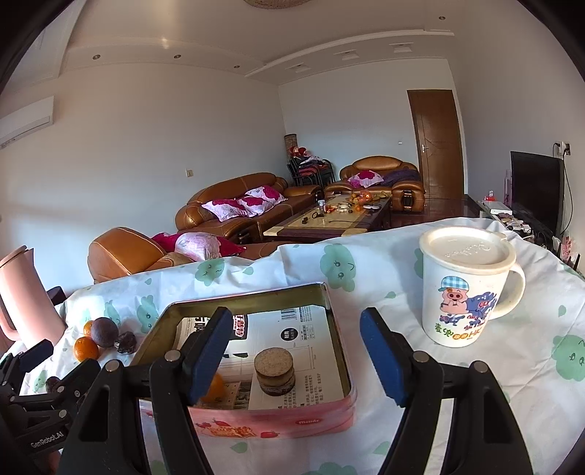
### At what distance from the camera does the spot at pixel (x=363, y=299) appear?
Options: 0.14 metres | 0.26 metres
0.26 metres

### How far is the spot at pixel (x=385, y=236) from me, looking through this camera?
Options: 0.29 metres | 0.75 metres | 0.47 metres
0.29 metres

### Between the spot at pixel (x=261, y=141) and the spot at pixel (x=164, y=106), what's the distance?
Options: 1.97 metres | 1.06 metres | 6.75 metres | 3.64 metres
1.97 metres

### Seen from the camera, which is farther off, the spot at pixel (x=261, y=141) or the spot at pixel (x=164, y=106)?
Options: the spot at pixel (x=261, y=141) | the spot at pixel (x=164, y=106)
the spot at pixel (x=261, y=141)

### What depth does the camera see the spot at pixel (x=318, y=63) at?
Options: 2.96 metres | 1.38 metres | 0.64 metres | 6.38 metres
2.96 metres

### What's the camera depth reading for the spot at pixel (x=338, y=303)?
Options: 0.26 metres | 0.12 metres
0.26 metres

